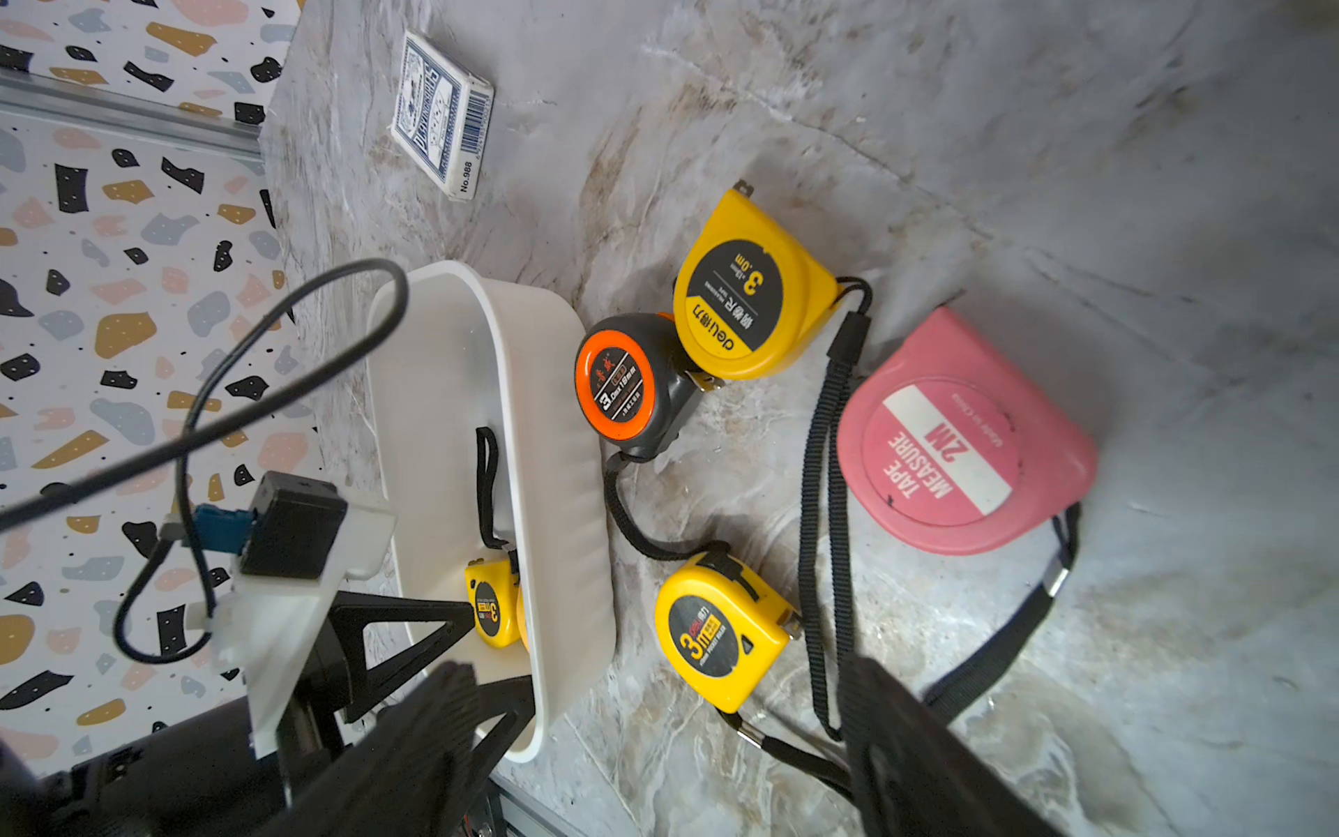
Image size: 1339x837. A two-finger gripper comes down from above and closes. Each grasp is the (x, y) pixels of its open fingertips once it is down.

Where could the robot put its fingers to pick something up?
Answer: [[858, 349], [1054, 556]]

